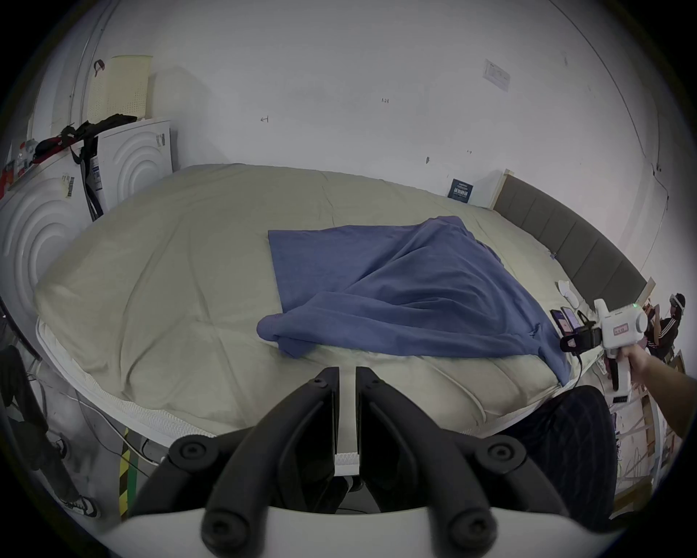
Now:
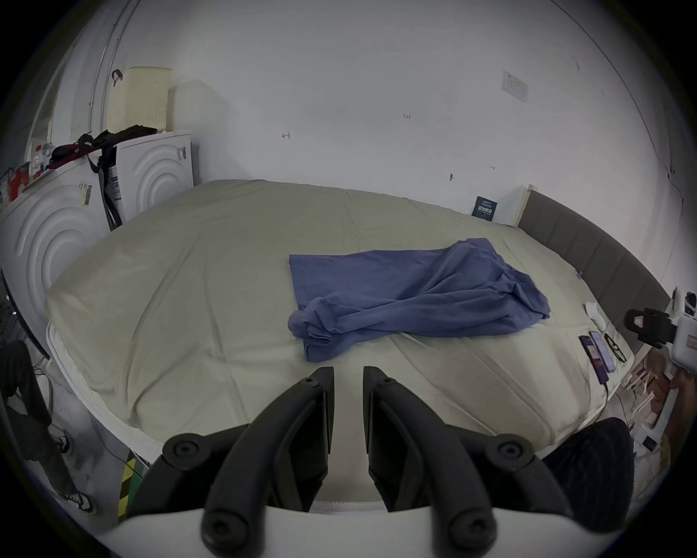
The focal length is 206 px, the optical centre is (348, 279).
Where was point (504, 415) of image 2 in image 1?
[472, 373]
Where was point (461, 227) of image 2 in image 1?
[435, 208]
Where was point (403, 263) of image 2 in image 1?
[375, 237]
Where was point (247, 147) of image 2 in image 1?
[225, 132]
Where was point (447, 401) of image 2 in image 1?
[415, 356]
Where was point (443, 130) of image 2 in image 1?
[420, 115]
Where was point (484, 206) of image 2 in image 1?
[460, 189]
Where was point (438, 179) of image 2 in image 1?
[414, 161]
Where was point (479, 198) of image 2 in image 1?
[455, 181]
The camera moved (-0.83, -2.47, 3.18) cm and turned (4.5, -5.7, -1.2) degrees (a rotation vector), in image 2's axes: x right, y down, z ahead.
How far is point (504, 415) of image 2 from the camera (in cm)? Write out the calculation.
In image 1: (472, 373)
Lens distortion: too large to triangulate
Depth ~ 18.6 cm
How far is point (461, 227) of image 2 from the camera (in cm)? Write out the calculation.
In image 1: (435, 208)
Lens distortion: too large to triangulate
Depth ~ 76.1 cm
